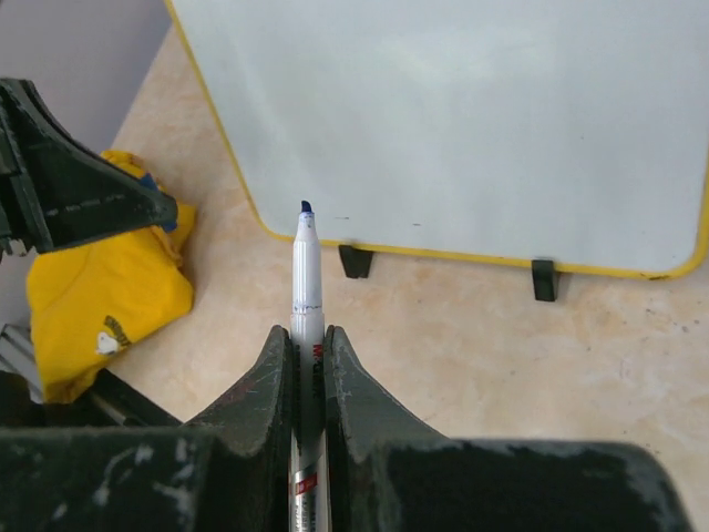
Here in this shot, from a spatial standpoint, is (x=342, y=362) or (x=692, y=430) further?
(x=692, y=430)

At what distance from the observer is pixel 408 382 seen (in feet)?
1.23

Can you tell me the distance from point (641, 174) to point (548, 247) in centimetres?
7.2

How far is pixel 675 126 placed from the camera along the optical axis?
0.24 metres

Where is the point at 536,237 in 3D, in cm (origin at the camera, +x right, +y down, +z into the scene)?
(11.7, -1.8, 31.6)

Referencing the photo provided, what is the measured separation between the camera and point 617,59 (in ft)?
0.77

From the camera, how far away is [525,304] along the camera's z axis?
351 mm

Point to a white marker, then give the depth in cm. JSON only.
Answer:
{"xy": [307, 284], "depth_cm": 13.5}

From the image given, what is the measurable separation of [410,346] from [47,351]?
0.45 meters

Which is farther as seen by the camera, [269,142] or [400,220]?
[269,142]

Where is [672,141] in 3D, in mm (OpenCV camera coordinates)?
(156, -61, 243)

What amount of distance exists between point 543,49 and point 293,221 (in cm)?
25.1

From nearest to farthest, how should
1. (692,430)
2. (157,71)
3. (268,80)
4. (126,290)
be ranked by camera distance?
(692,430), (268,80), (126,290), (157,71)

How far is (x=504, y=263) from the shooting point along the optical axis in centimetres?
34.2

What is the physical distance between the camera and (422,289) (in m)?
0.39

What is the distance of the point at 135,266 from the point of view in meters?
0.51

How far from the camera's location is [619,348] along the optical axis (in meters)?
0.31

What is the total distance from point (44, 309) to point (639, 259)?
645 millimetres
